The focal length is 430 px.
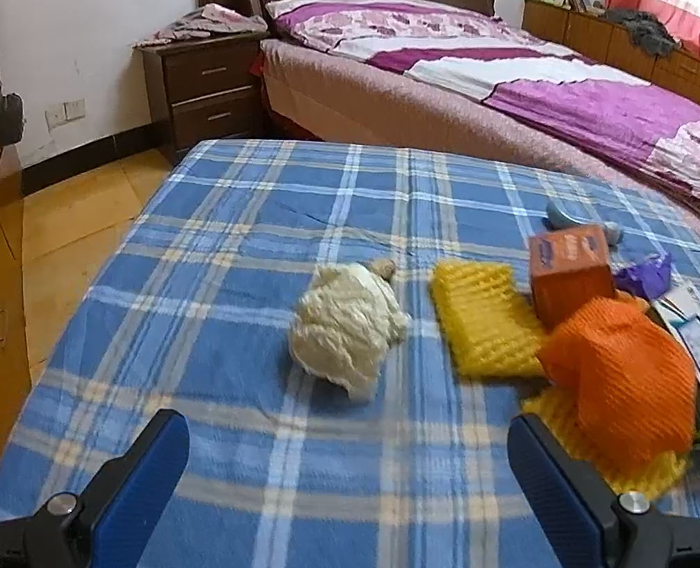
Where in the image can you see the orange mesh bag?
(626,376)

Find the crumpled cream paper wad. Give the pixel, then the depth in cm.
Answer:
[345,327], 18.7 cm

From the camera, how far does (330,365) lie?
187 mm

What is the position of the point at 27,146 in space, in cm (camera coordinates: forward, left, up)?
(135.9, 136.4, 59.5)

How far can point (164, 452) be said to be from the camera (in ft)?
0.307

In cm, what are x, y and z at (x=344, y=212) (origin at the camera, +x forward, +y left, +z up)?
(32.4, 0.4, 5.5)

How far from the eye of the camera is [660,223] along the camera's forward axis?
1.219 ft

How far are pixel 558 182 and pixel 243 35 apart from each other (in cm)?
146.2

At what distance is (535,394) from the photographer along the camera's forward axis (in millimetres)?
203

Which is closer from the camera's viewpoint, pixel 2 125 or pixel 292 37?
pixel 2 125

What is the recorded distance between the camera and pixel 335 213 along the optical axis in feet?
1.054

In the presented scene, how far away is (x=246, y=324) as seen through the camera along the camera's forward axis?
230 mm

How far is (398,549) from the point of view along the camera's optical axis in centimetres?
14.3

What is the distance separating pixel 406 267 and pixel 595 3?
3.677 metres

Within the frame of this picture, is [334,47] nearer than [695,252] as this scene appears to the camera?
No

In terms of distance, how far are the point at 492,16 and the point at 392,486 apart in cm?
295.2

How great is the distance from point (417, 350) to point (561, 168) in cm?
73.0

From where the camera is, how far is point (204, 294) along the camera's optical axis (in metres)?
0.246

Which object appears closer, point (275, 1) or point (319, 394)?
point (319, 394)
